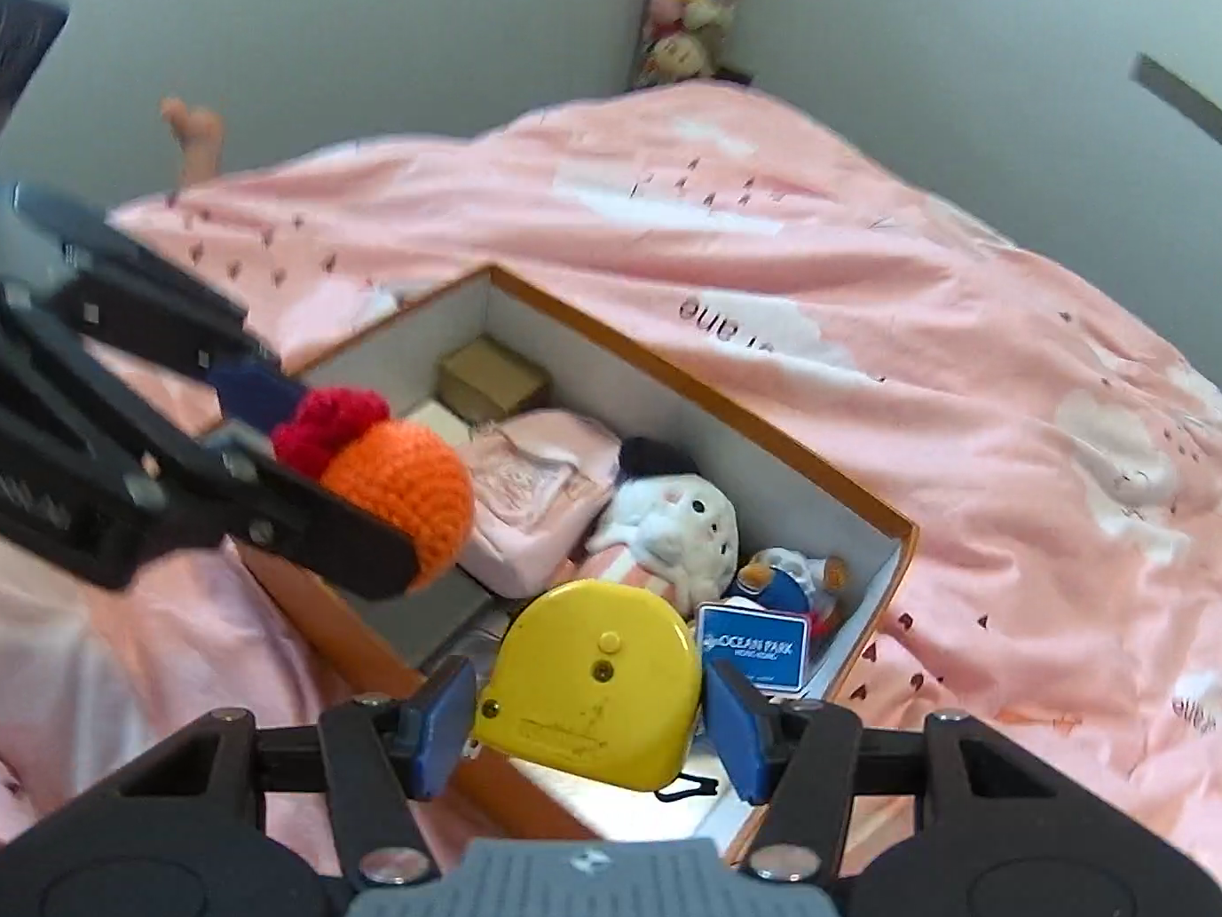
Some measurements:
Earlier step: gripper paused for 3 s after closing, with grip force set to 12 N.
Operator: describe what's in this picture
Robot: Two robot grippers hold items over an open box of soft toys and other things, set on a pink patterned bedspread.
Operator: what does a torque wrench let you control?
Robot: How tightly a fastener is turned.
Operator: Not the length, the width: how wide is the yellow tape measure near [593, 684], in centimeters?
Robot: ~4.1cm
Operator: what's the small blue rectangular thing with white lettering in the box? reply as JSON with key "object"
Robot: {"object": "Ocean Park tag"}
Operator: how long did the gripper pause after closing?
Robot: It paused for 3 s.
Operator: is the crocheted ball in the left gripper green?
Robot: No, it's orange and red.
